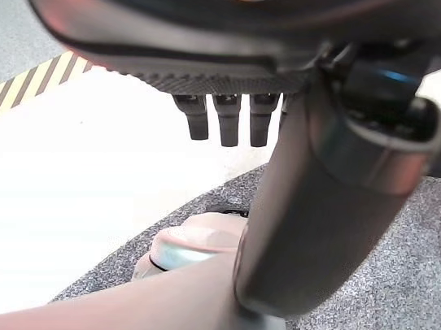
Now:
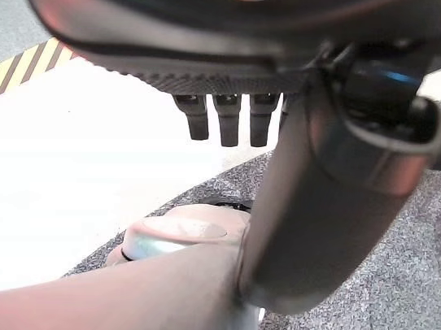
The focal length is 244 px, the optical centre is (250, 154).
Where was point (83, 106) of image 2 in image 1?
[95, 117]
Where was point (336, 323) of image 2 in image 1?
[342, 329]
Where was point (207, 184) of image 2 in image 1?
[214, 192]
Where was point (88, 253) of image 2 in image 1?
[100, 260]
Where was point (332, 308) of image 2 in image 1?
[338, 314]
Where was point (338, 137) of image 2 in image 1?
on the gripper
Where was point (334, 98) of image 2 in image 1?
on the gripper
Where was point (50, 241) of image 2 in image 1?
[62, 248]
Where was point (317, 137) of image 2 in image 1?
on the gripper
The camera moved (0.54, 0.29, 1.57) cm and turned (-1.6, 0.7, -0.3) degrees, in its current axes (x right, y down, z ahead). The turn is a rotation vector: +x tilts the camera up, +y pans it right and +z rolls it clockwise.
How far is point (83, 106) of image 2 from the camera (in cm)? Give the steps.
Same point in image 1: (95, 117)
Lens distortion: small
With the camera's turn undone = (95, 117) rotated by (1.6, -0.7, 0.3) degrees = (90, 109)
Shift in x = 90 - 83 = 7 px, too small to triangulate
Estimated depth ≈ 52.8 cm
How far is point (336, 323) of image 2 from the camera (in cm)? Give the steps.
Same point in image 1: (342, 329)
Lens distortion: small
With the camera's turn undone = (342, 329) rotated by (1.6, -0.7, 0.3) degrees = (336, 319)
Shift in y = 319 - 323 = -4 px, too small to triangulate
Estimated depth ≈ 45.7 cm
